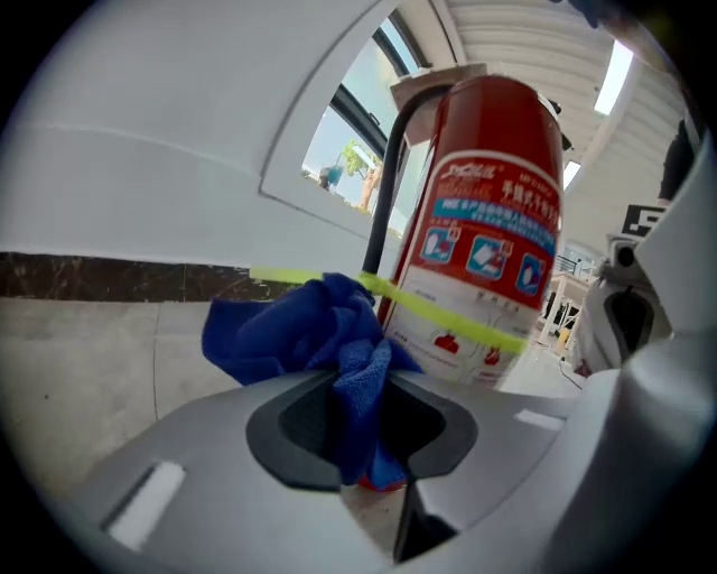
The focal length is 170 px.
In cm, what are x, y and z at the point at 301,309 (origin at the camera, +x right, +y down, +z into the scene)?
(-3.6, 1.6, 10.7)

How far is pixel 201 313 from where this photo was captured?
29.7cm

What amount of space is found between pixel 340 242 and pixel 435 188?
0.571 meters

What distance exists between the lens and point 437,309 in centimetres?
9.2

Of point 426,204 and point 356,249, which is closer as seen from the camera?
point 426,204

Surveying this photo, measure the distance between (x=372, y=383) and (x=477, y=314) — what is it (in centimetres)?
6.9

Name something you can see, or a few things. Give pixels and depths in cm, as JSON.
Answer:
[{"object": "crumpled blue cloth", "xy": [320, 335], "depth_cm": 10.8}]

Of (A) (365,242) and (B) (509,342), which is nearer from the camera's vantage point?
(B) (509,342)

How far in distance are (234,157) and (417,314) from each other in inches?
19.30

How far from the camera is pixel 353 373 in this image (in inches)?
3.51

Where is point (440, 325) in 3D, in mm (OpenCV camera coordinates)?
(48, 23, 90)

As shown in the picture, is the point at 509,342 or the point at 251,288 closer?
the point at 509,342

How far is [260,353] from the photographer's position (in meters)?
0.100

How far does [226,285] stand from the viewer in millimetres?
376

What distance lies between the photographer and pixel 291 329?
105 millimetres

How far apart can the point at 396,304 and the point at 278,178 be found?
1.514 feet

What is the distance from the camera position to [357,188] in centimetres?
112.5

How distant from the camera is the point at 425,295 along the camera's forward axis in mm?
98
